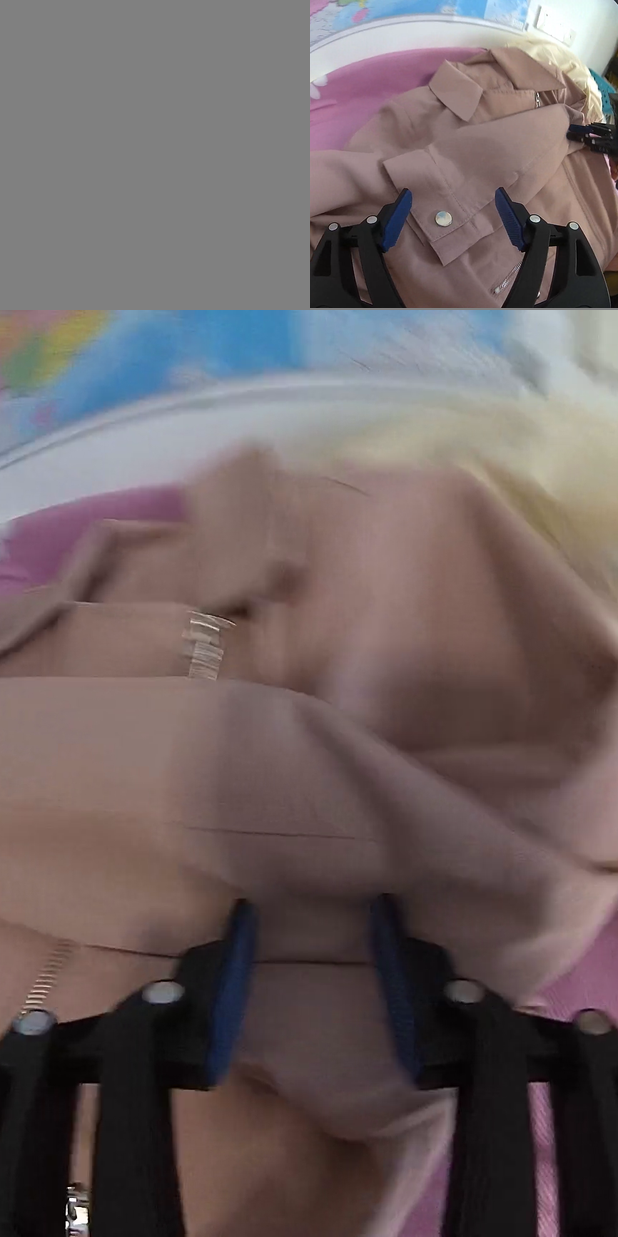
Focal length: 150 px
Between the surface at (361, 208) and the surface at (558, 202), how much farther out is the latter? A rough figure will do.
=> about 0.06 meters
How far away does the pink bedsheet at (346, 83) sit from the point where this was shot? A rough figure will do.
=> about 0.22 meters
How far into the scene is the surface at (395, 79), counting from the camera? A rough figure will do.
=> about 0.27 meters
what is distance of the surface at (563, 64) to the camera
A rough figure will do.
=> about 0.26 meters
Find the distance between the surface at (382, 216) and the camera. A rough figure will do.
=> about 0.07 meters
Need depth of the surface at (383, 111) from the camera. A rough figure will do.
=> about 0.18 meters
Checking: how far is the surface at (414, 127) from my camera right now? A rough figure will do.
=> about 0.18 meters
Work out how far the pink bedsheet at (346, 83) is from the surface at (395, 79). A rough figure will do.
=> about 0.12 meters
